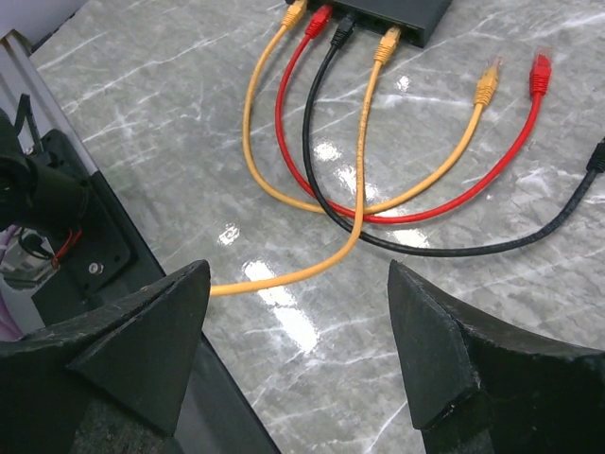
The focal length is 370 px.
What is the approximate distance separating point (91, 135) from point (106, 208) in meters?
0.102

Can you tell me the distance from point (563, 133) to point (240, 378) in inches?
12.88

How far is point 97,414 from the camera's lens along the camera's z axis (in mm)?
74

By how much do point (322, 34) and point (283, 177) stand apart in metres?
0.155

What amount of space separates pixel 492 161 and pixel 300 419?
256 millimetres

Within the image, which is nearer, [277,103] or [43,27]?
[277,103]

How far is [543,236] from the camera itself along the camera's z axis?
266mm

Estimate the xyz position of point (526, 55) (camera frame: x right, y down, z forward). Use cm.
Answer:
(18.6, -14.5, 31.5)

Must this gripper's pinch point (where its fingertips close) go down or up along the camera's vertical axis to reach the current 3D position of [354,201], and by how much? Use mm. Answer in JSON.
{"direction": "up", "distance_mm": 38}

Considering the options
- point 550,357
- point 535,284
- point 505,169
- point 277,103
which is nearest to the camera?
point 550,357

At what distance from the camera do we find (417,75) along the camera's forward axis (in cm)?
33.6

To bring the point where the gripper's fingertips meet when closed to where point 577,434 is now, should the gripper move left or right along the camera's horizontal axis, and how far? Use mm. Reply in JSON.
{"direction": "right", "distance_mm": 40}

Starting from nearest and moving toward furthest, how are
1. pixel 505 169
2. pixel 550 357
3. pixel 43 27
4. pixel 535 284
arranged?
1. pixel 550 357
2. pixel 535 284
3. pixel 505 169
4. pixel 43 27

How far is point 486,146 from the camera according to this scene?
1.000 ft

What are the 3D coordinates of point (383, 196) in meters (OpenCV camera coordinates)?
(0.062, -0.024, 0.315)

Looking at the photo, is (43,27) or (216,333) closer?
(216,333)

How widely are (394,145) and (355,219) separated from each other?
0.084 metres

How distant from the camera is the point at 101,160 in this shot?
0.403 m

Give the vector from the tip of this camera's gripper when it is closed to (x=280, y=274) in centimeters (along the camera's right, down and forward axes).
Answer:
(-2.0, 2.4, 17.1)

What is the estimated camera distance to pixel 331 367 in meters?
0.292

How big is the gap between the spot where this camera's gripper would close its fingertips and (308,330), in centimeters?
16.8

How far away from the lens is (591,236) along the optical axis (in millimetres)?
270

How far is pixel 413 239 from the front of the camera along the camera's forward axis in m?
0.300

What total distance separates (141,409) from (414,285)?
8.2 centimetres

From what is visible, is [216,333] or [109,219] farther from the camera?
[109,219]

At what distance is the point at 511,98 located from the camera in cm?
30.9

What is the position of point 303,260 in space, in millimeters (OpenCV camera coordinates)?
(-5, 30, 319)
